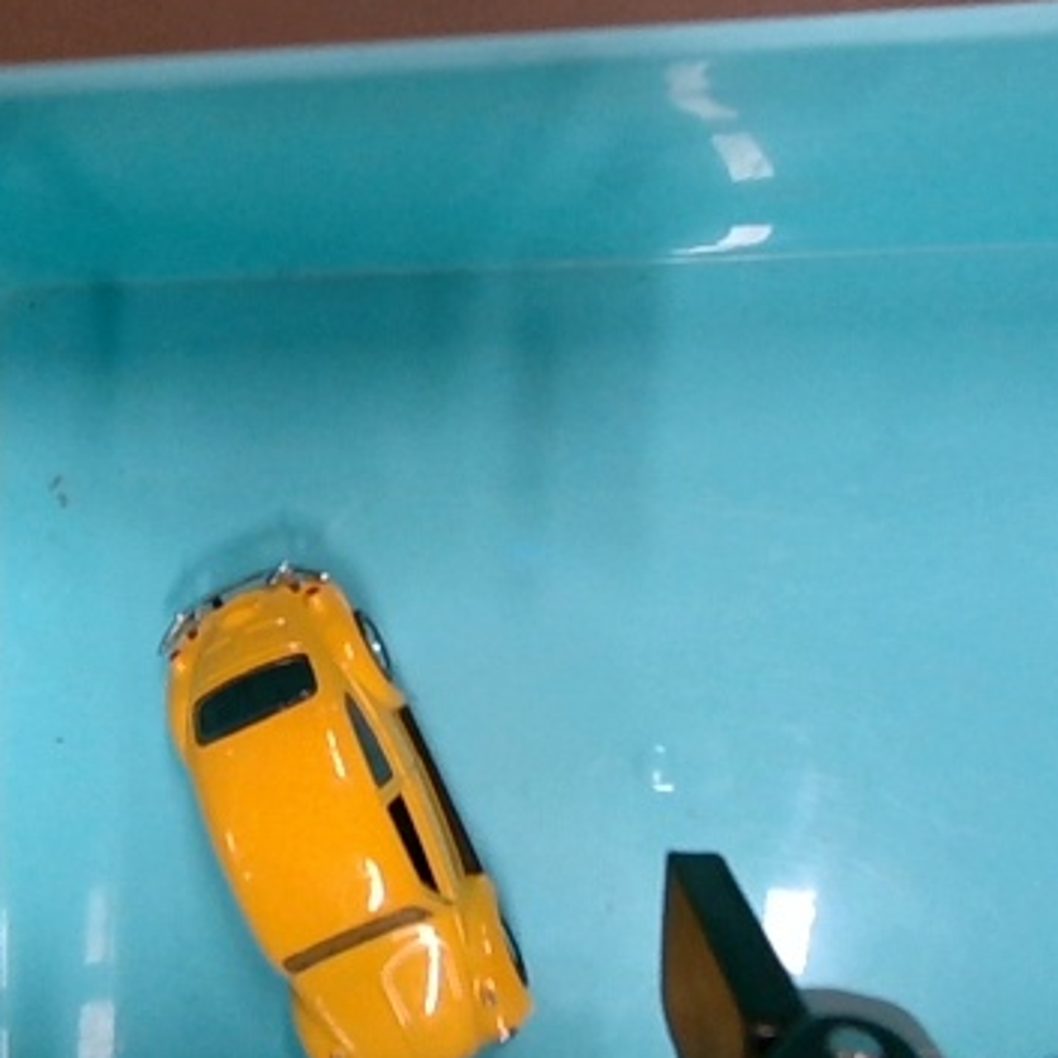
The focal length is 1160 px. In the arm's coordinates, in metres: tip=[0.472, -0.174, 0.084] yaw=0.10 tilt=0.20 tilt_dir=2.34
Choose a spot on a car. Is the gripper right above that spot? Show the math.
Car: at (346, 837)
Where the gripper would land: (391, 774)
Error right in the image ≈ -0.008 m
Error up in the image ≈ -0.011 m
Image right, in the arm's axes = (cos(yaw), sin(yaw)) = (cos(0.10), sin(0.10)) = (0.995, 0.100)
Image up, in the arm's axes = (-sin(yaw), cos(yaw)) = (-0.100, 0.995)
Move = error right × image right + error up × image up = -0.008 × (0.995, 0.100) + (-0.011) × (-0.100, 0.995) = (-0.007, -0.012) m
Target = tip + move = (0.472, -0.174) + (-0.007, -0.012) = (0.465, -0.186) m
Length of the move = √((-0.007)² + (-0.012)²) = 0.014 m
Lined up (within 0.02 m)? 0.014 < 0.02, so yes
